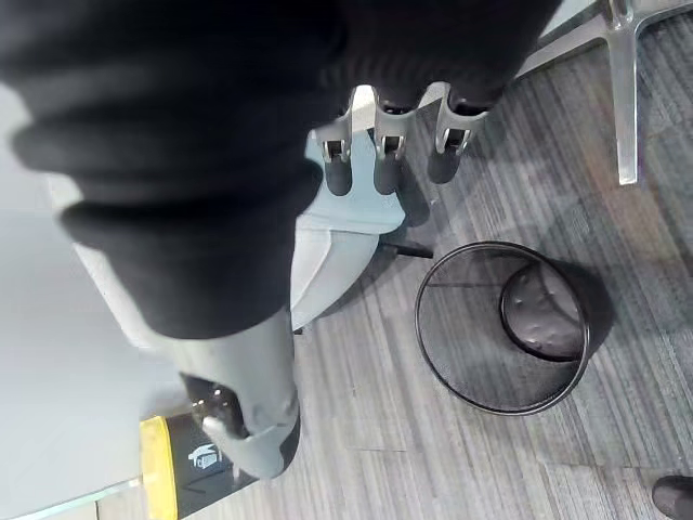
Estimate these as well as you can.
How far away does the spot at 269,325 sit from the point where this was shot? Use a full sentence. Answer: As far as I can tell, the spot at 269,325 is 0.073 m from the camera.
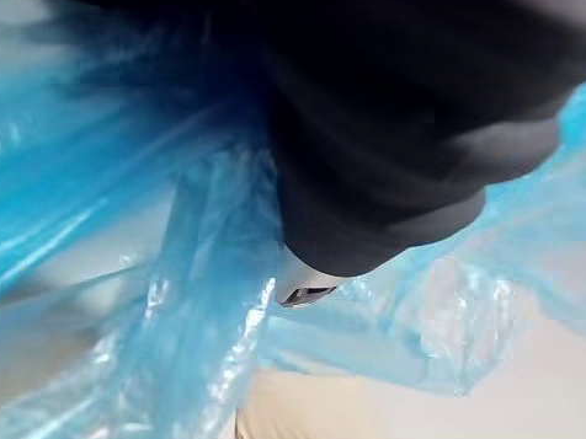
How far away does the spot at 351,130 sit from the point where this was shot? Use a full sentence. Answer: As far as I can tell, the spot at 351,130 is 0.092 m from the camera.
